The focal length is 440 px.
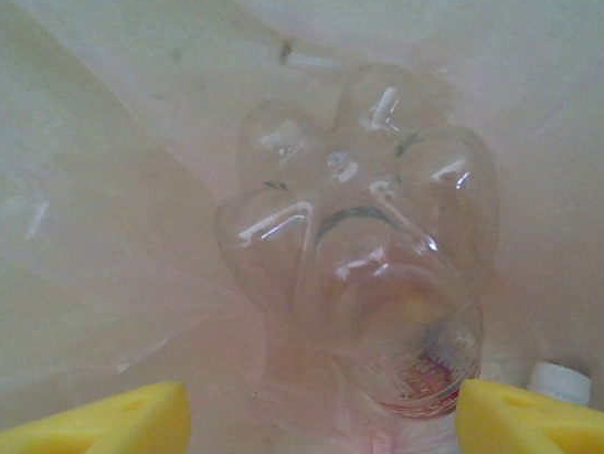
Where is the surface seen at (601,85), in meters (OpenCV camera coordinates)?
(0.230, -0.109, 0.327)

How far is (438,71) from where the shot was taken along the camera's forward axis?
1.202ft

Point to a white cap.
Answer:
(559, 381)

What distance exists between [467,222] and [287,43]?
18.7cm

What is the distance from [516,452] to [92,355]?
0.970 feet

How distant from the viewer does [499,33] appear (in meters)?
0.369

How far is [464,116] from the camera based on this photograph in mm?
347

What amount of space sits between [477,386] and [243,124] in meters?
0.282

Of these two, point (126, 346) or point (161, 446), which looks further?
point (126, 346)

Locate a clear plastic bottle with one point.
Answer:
(359,231)

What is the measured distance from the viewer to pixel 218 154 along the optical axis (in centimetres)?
32.7

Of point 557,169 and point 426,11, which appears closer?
point 557,169

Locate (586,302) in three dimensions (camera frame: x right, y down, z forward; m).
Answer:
(0.187, 0.049, 0.275)

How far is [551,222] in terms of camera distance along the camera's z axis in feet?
0.984

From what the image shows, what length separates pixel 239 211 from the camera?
0.316m

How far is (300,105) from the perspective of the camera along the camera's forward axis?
0.339 m

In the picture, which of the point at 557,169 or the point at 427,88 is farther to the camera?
the point at 427,88

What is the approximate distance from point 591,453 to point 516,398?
1.4cm

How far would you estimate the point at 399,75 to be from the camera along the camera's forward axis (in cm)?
35.2
